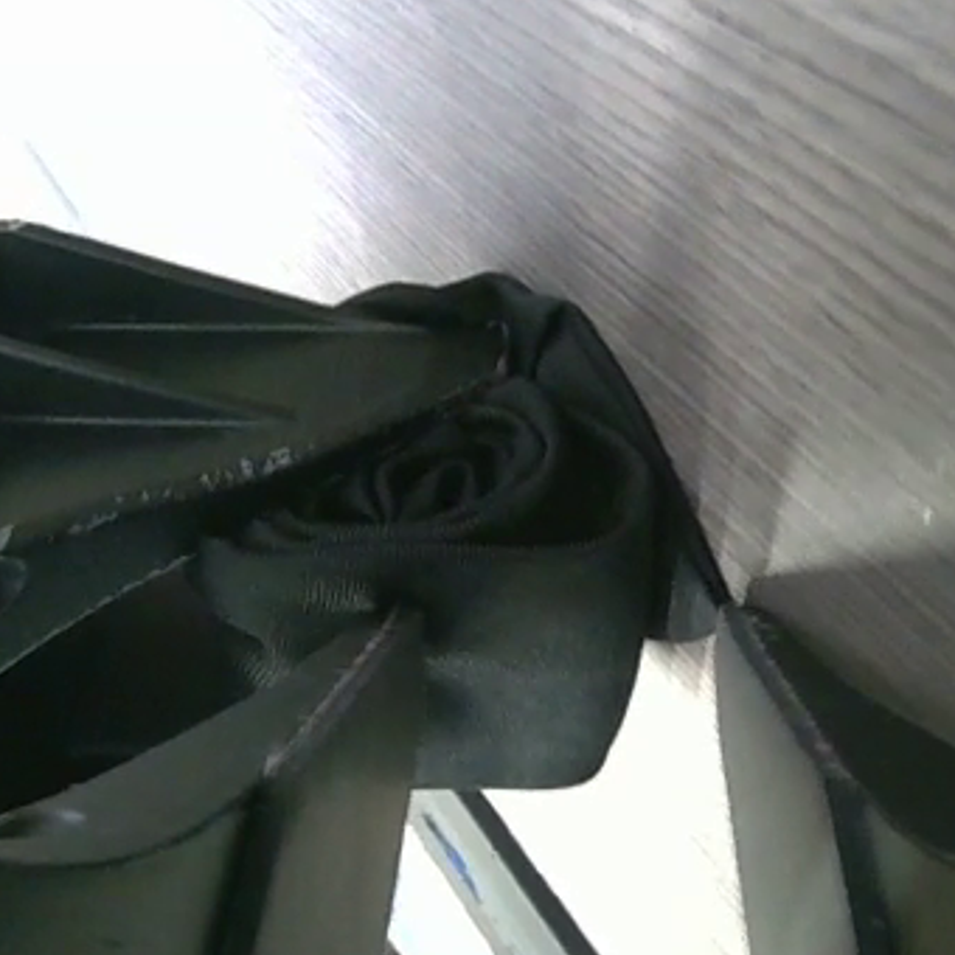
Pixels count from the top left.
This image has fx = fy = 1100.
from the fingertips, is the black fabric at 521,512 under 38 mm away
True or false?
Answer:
true
